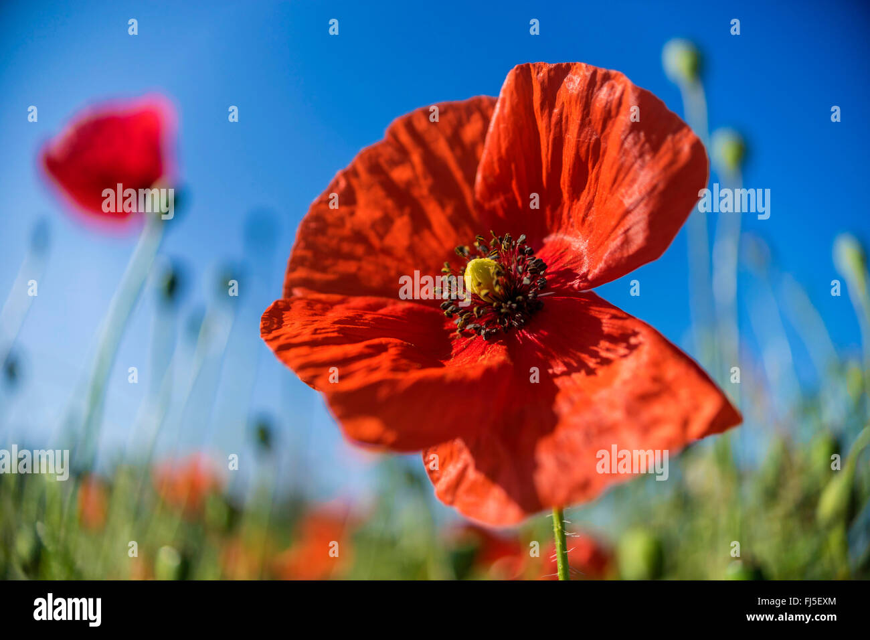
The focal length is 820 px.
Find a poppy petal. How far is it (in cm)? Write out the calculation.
Position in the image: (577, 413)
Endpoints: (436, 494), (681, 353)
Apparent size = √((681 − 436)² + (494 − 353)²) = 283 px
Real size ≈ 3.7 cm
Depth = focal length × real size / apparent size = 820 × 3.7 / 283 = 10.7 cm
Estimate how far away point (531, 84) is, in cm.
12.8
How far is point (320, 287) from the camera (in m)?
0.130
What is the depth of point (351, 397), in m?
0.106
